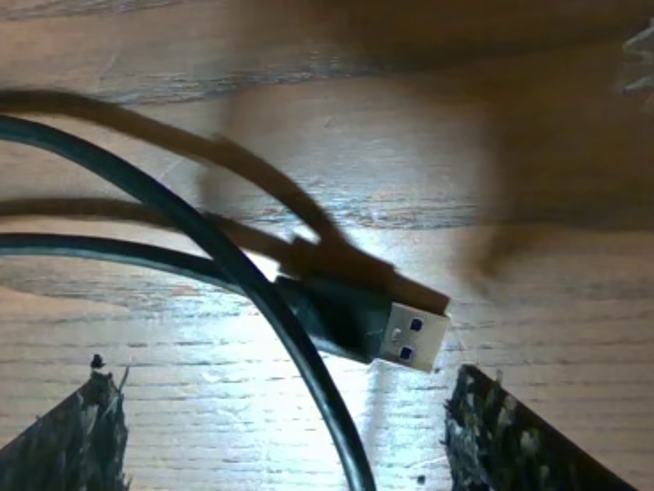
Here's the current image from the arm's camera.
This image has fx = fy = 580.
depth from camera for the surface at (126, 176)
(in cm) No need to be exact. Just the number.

11

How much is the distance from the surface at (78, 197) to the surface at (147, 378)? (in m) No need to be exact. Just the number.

0.05

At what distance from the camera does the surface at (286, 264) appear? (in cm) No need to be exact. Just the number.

12

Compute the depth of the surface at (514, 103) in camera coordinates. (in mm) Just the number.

97

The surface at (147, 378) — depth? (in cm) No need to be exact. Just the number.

14

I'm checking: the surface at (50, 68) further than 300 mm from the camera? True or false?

false

